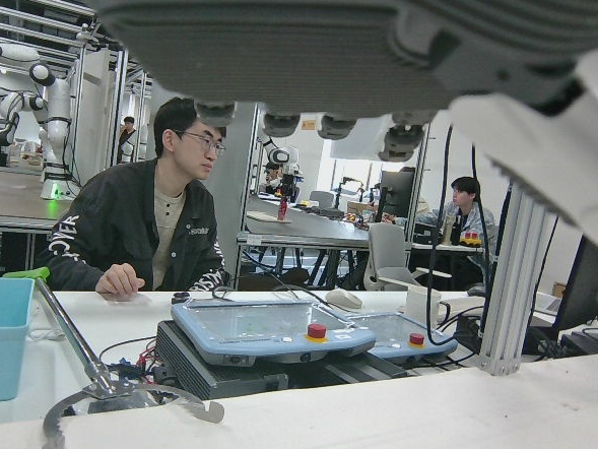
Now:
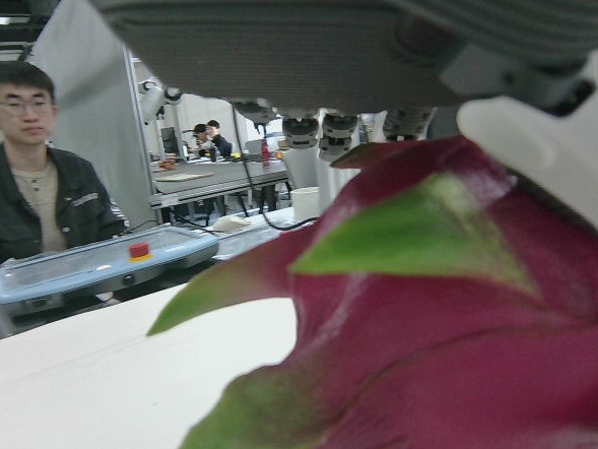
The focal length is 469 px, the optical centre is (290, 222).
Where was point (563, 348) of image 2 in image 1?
out of view
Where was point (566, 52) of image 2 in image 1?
on the gripper
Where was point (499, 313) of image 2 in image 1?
out of view
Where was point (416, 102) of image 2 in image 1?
on the gripper
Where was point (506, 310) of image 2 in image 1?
out of view
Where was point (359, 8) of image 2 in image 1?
on the gripper
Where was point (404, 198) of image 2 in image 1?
out of view
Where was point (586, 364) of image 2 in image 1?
out of view
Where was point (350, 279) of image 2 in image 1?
out of view
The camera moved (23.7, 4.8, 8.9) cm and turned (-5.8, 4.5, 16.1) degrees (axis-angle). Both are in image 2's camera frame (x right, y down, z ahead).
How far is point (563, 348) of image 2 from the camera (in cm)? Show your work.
Same point in image 1: out of view, so can't triangulate
Depth ≈ 9.7 cm
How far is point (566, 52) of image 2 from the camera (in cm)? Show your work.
Same point in image 1: it moves with the camera, so can't triangulate
Depth ≈ 7.8 cm
